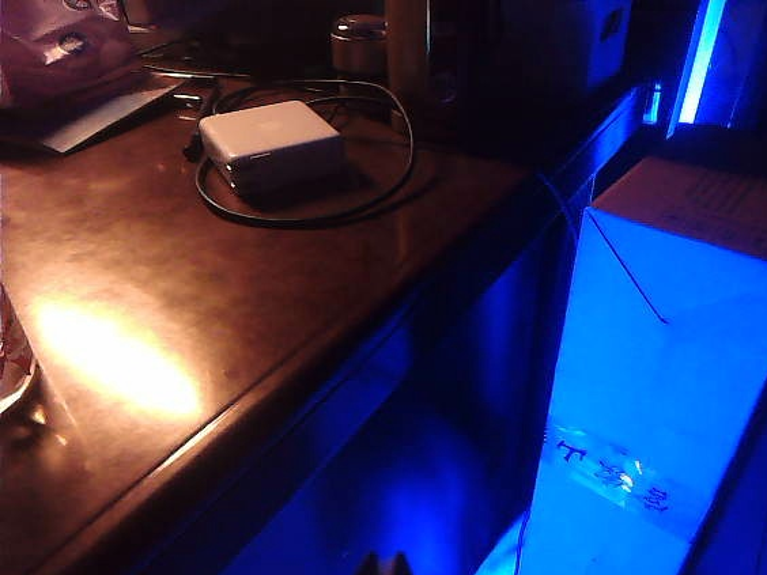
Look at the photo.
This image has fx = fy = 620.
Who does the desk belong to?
I can't tell from the photo who owns the desk.
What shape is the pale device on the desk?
A squarish block with rounded corners
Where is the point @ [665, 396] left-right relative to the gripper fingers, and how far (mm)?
137 mm to the right.
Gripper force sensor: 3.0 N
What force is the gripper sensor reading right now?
The gripper force sensor reads 3.0 N.
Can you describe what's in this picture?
A shiny brown desk holds a small pale box-shaped device with a dark cable looped around it, while a tall box beside the desk is lit in vivid blue.
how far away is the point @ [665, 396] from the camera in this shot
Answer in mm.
369 mm.
